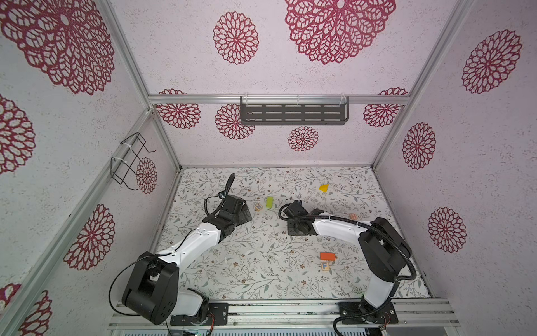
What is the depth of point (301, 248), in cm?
91.7
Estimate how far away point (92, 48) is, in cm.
66.5
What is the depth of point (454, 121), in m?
0.76
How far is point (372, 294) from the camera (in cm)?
62.2
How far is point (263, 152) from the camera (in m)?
1.22
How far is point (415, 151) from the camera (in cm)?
95.7
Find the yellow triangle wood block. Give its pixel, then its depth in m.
(325, 188), 1.121 m
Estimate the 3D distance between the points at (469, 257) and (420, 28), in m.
0.83
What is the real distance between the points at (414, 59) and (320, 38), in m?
0.40
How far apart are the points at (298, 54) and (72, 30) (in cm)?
72.3
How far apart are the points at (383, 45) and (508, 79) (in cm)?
39.7
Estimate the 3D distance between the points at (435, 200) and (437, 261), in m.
0.24
